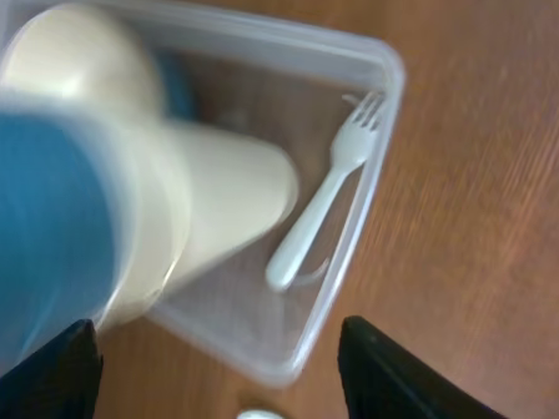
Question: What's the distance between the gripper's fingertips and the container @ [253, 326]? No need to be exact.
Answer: 26 cm away.

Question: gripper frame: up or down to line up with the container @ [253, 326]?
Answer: Move down.

